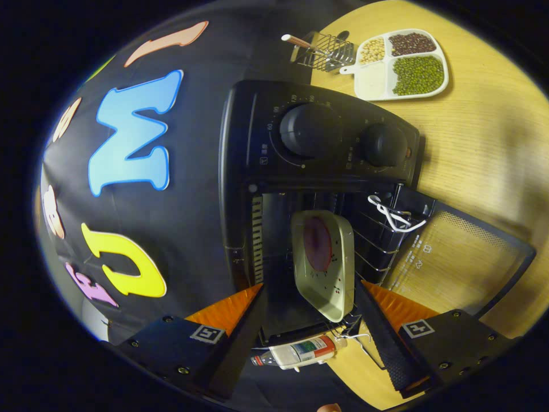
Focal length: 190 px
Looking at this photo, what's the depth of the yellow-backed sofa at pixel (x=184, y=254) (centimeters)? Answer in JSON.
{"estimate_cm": null}
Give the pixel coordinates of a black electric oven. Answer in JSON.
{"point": [317, 143]}
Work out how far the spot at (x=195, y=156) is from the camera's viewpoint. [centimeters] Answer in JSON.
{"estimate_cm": 35.6}
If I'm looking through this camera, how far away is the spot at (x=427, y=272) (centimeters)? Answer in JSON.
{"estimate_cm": 11.8}
